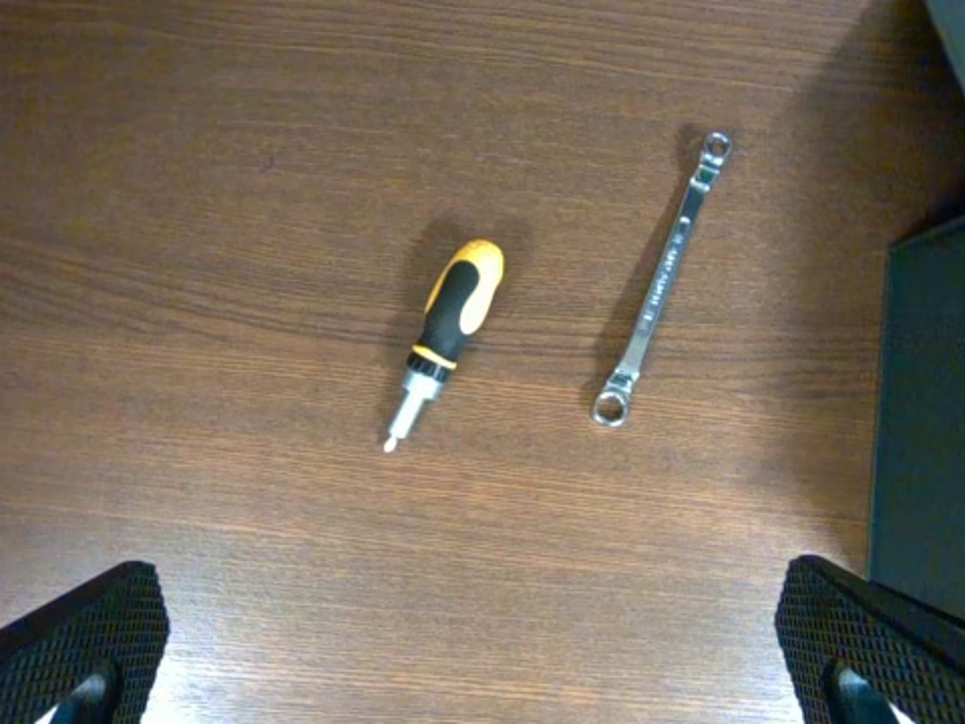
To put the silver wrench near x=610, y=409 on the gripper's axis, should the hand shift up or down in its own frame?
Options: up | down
down
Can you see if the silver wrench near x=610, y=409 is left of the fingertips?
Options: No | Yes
No
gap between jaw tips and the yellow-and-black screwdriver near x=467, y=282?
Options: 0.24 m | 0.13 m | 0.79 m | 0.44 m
0.24 m
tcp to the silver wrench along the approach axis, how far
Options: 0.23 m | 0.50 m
0.23 m
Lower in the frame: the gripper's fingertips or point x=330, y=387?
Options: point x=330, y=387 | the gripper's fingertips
the gripper's fingertips
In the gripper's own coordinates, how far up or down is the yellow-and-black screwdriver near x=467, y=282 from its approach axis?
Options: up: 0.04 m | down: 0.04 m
down: 0.04 m
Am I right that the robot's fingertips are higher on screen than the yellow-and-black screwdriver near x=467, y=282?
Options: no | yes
no
